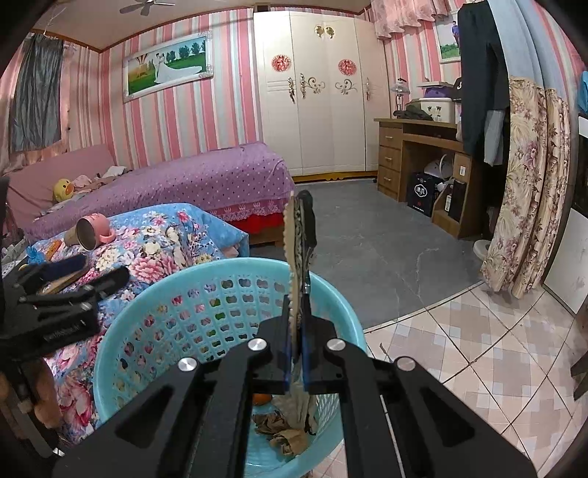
[INFO] depth order the spot at 442,407 vs the spot at 343,122 - farther: the spot at 343,122
[INFO] depth order the spot at 388,225 vs the spot at 120,225 - farther: the spot at 388,225
[INFO] depth order the spot at 215,237 vs the spot at 132,143 - farther: the spot at 132,143
[INFO] lens-to-spot at 371,271 distance: 103.9cm
[INFO] Euclidean the spot at 388,225–the spot at 215,237: 124.7cm
